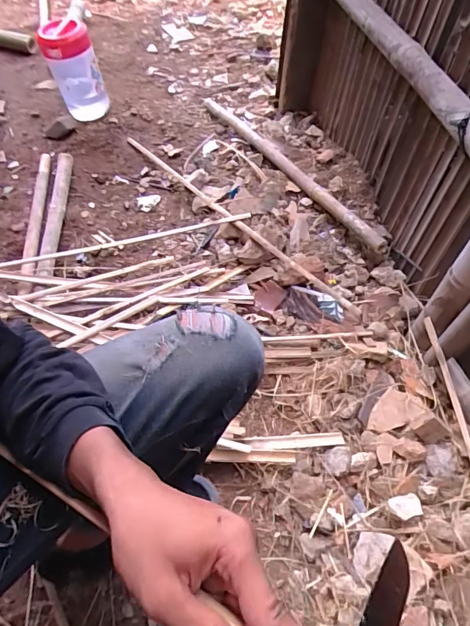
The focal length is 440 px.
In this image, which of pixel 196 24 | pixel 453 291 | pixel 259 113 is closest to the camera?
pixel 453 291

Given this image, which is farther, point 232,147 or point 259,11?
point 259,11

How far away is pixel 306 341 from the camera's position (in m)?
0.934

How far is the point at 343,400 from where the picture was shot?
0.856m

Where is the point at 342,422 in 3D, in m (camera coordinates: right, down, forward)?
(0.208, 0.212, 0.846)

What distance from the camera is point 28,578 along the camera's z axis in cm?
72.0

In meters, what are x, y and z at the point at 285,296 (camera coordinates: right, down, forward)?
(0.120, -0.038, 1.040)

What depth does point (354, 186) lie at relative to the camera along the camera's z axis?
1.179 meters

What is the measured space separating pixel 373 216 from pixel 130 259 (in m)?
0.650

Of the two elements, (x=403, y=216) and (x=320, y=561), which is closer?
(x=320, y=561)

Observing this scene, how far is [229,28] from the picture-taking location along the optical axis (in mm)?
2029

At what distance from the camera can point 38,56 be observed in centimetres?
182.6

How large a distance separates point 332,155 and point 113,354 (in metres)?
1.034

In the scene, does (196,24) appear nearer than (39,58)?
No

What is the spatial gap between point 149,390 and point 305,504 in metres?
0.471

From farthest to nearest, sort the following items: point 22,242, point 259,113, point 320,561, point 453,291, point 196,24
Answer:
point 196,24 > point 259,113 > point 22,242 > point 453,291 > point 320,561

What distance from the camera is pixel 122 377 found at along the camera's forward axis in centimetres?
45.1

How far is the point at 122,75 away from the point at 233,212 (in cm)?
101.2

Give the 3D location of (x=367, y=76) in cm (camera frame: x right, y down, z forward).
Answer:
(33.2, -59.3, 109.9)

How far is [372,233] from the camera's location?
3.345 ft

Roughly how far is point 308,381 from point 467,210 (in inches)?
18.37

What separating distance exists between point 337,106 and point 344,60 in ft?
0.396

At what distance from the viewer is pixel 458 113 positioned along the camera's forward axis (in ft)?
2.512
